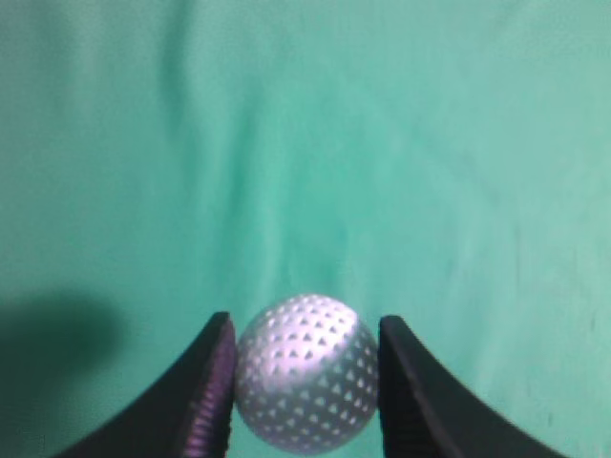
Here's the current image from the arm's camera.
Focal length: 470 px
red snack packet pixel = no red snack packet in view
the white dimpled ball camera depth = 4.2 inches
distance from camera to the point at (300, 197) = 10.6 inches
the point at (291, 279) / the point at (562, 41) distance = 8.2 inches
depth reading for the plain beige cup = not in frame
